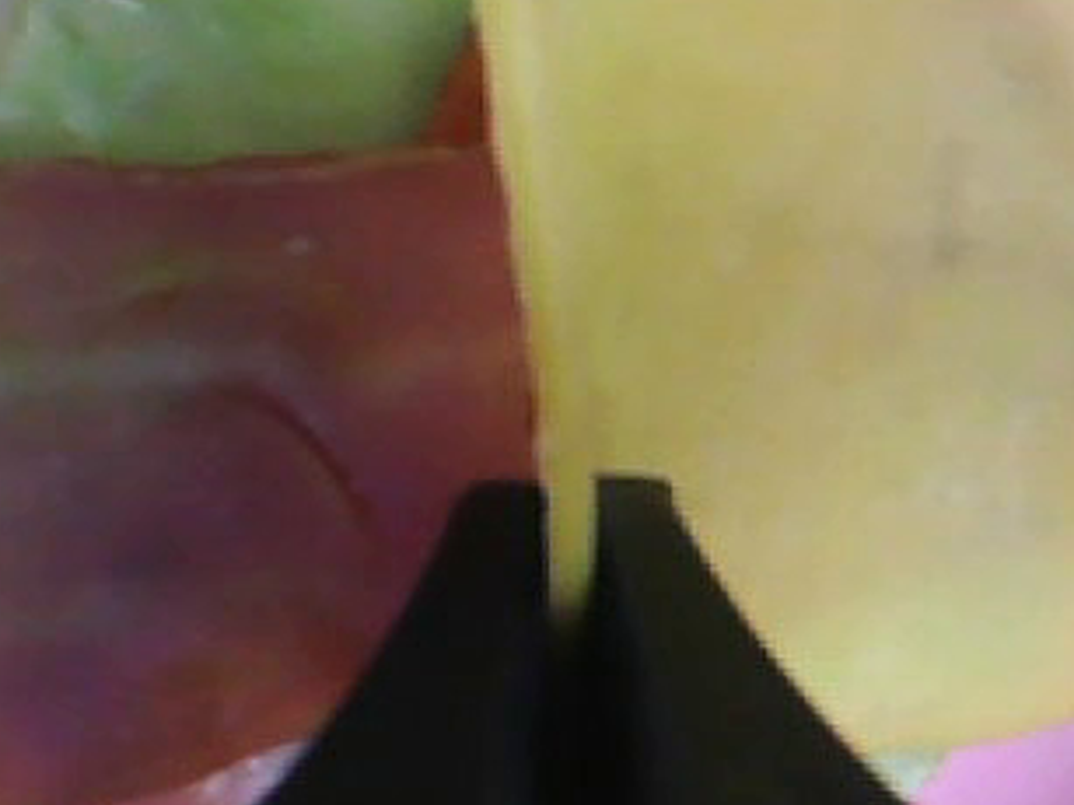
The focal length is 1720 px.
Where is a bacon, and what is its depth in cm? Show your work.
Location: (75, 463)
Edges: (88, 170), (116, 799)
Span in pixels = sqrt((116 - 88)**2 + (799 - 170)**2) = 630 px
True span ~ 4.1 cm
Depth = focal length * true span / span in pixels = 1720 * 4.1 / 630 = 11.2 cm
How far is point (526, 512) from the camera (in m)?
0.11
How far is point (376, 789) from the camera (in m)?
0.08
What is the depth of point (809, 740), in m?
0.08
